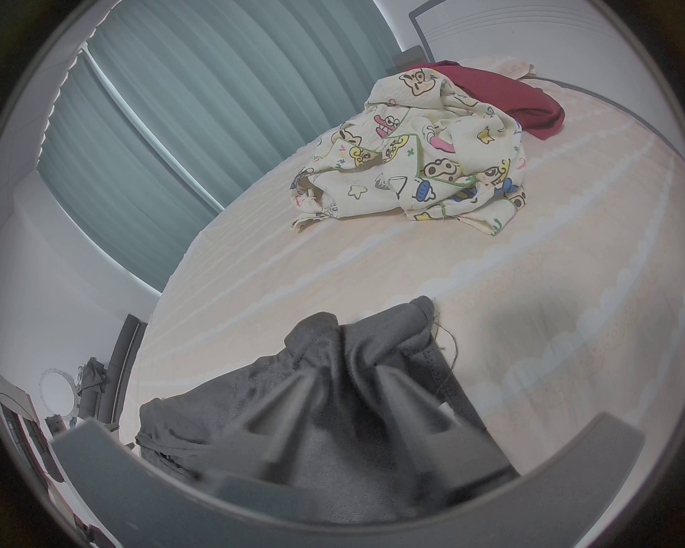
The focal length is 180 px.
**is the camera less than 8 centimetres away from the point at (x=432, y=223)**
Nope.

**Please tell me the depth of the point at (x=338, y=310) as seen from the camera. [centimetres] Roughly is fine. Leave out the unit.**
16

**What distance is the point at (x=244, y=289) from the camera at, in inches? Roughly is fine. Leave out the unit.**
11

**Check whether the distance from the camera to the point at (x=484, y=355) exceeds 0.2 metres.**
Nope.

